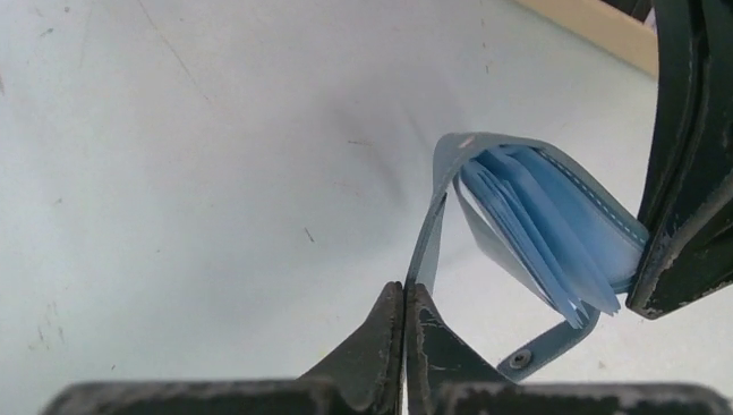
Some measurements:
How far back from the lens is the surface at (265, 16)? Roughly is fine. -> 34 centimetres.
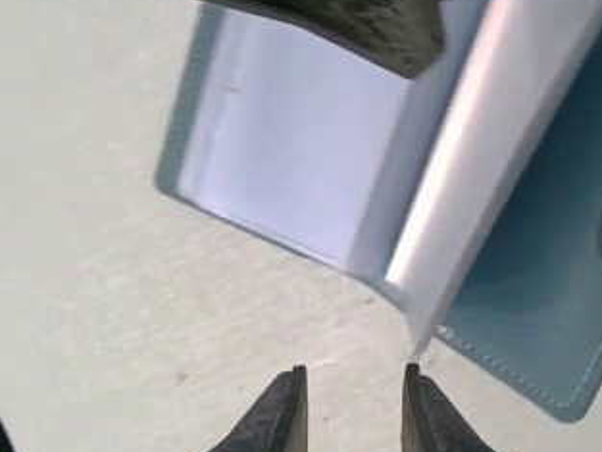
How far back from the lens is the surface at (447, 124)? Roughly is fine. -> 22 centimetres.
